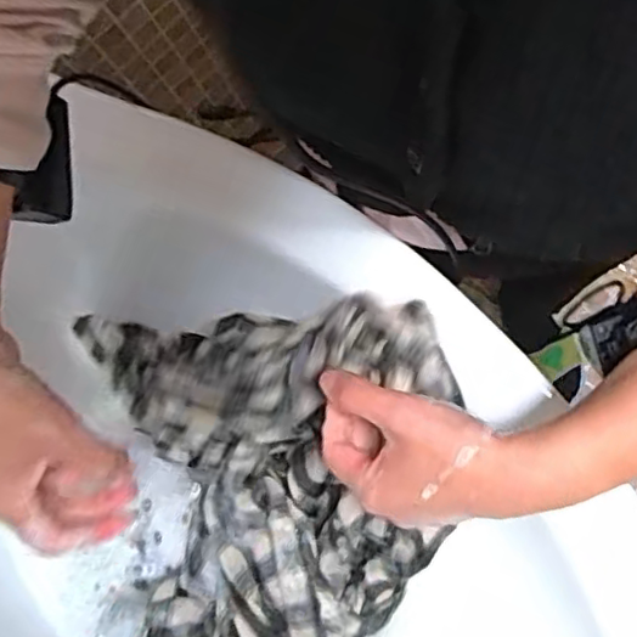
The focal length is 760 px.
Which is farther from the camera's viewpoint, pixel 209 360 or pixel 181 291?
pixel 181 291

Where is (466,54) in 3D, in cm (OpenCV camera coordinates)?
(5.4, -9.7, 26.3)

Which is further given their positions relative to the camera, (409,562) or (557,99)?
(409,562)

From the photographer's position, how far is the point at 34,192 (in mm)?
436

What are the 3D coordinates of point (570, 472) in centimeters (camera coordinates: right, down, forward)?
(11.8, 7.1, 34.6)

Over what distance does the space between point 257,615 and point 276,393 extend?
0.150 metres

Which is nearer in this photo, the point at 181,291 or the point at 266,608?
the point at 266,608

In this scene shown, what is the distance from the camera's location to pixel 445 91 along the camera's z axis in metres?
0.295

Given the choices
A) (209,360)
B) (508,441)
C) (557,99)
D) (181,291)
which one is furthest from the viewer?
(181,291)

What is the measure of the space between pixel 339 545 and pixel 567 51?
38.7 centimetres

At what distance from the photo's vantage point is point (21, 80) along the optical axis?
0.387 metres

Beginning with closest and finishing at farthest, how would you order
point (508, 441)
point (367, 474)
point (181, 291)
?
point (508, 441)
point (367, 474)
point (181, 291)

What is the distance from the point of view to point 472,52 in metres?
0.259

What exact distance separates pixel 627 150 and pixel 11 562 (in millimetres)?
561

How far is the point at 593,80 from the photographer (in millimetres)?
239

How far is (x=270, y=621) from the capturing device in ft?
1.769

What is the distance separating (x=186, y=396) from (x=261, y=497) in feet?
0.337

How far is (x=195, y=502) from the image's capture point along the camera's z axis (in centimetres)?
63.7

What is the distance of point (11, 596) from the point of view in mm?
637

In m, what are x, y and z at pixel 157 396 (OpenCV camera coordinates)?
(-0.099, 0.048, 0.523)

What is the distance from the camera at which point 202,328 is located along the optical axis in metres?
0.609

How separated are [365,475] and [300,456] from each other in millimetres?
149

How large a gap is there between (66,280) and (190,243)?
3.86 inches
